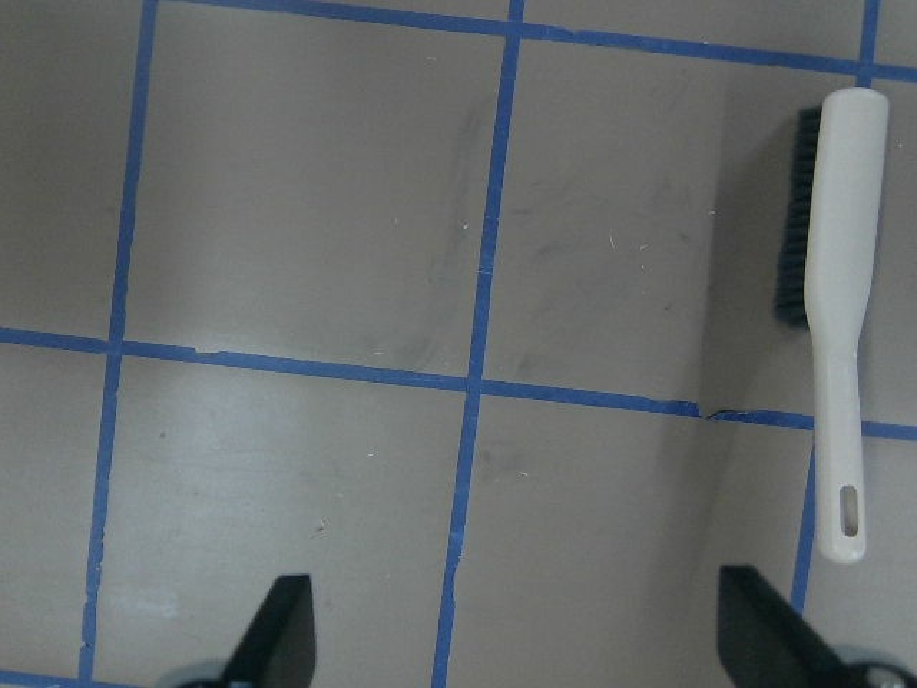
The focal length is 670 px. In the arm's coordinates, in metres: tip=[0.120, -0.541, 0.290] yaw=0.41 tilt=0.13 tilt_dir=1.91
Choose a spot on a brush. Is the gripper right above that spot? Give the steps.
Brush: pixel (838, 287)
Spot straight below the gripper: (480, 443)
Offset right in the image ≈ 0.215 m
Offset up in the image ≈ 0.095 m
Image right, in the arm's axes = (cos(yaw), sin(yaw)) = (cos(0.41), sin(0.41)) = (0.917, 0.399)
Image up, in the arm's axes = (-sin(yaw), cos(yaw)) = (-0.399, 0.917)
Move = offset right × image right + offset up × image up = 0.215 × (0.917, 0.399) + 0.095 × (-0.399, 0.917) = (0.159, 0.173) m
Goal = tip + move = (0.120, -0.541) + (0.159, 0.173) = (0.279, -0.368) m
Distance to move = √(0.159² + 0.173²) = 0.235 m
Lined up (within 0.02 m)? 0.235 ≥ 0.02, so no
